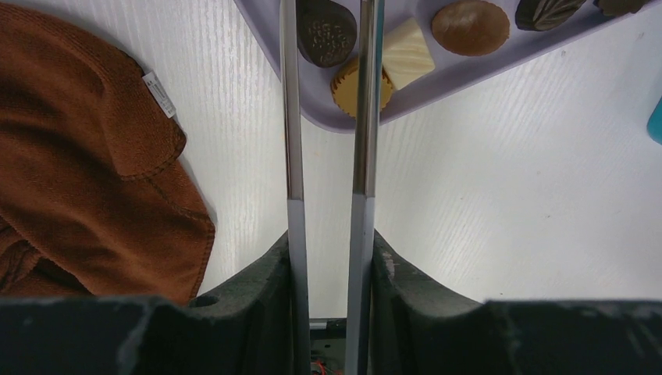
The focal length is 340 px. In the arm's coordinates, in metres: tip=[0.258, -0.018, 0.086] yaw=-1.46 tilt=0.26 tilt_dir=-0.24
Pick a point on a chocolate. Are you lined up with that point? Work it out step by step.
Chocolate: pixel (470, 23)
Where the gripper would land: (321, 144)
Error right in the image ≈ 0.069 m
Error up in the image ≈ 0.073 m
Image right, in the arm's axes = (cos(yaw), sin(yaw)) = (cos(-1.46), sin(-1.46)) = (0.111, -0.994)
Image up, in the arm's axes = (-sin(yaw), cos(yaw)) = (0.994, 0.111)
Move = error right * image right + error up * image up = 0.069 * (0.111, -0.994) + 0.073 * (0.994, 0.111) = (0.080, -0.060) m
Target = tip + move = (0.258, -0.018) + (0.080, -0.060) = (0.338, -0.078) m
Length of the move = sqrt(0.080^2 + (-0.060)^2) = 0.100 m
Lined up (within 0.02 m)? 0.100 >= 0.02, so no
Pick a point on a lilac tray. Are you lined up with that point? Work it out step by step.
Lilac tray: pixel (460, 70)
Where the gripper would land: (321, 144)
Error right in the image ≈ 0.078 m
Error up in the image ≈ 0.046 m
Image right, in the arm's axes = (cos(yaw), sin(yaw)) = (cos(-1.46), sin(-1.46)) = (0.111, -0.994)
Image up, in the arm's axes = (-sin(yaw), cos(yaw)) = (0.994, 0.111)
Move = error right * image right + error up * image up = 0.078 * (0.111, -0.994) + 0.046 * (0.994, 0.111) = (0.054, -0.072) m
Target = tip + move = (0.258, -0.018) + (0.054, -0.072) = (0.312, -0.090) m
Length of the move = sqrt(0.054^2 + (-0.072)^2) = 0.090 m
Lined up (within 0.02 m)? 0.090 >= 0.02, so no
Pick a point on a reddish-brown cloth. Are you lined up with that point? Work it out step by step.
Reddish-brown cloth: pixel (106, 226)
Where the gripper would land: (321, 144)
Error right in the image ≈ -0.129 m
Error up in the image ≈ -0.030 m
Image right, in the arm's axes = (cos(yaw), sin(yaw)) = (cos(-1.46), sin(-1.46)) = (0.111, -0.994)
Image up, in the arm's axes = (-sin(yaw), cos(yaw)) = (0.994, 0.111)
Move = error right * image right + error up * image up = -0.129 * (0.111, -0.994) + (-0.030) * (0.994, 0.111) = (-0.044, 0.125) m
Target = tip + move = (0.258, -0.018) + (-0.044, 0.125) = (0.214, 0.107) m
Length of the move = sqrt((-0.044)^2 + 0.125^2) = 0.133 m
Lined up (within 0.02 m)? 0.133 >= 0.02, so no
